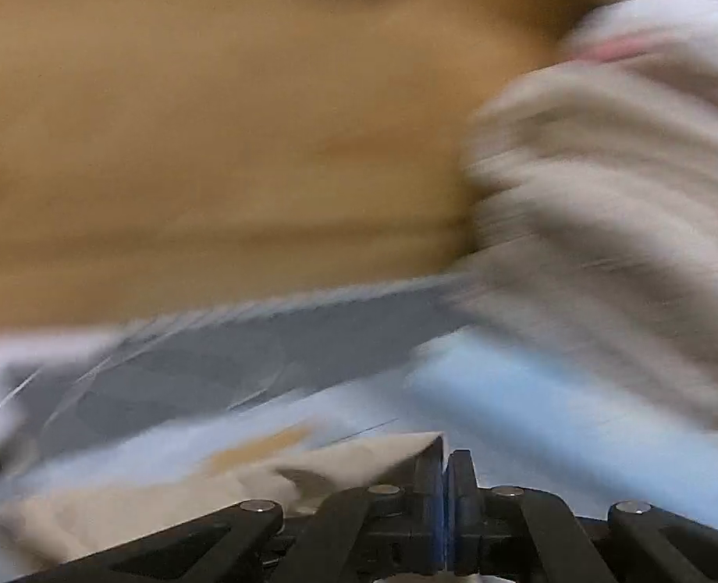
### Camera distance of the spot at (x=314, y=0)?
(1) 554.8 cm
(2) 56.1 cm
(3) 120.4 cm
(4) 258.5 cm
2

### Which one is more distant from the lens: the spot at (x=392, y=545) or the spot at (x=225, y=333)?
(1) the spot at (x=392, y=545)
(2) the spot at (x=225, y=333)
2

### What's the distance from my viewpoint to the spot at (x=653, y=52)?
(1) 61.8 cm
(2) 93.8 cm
1

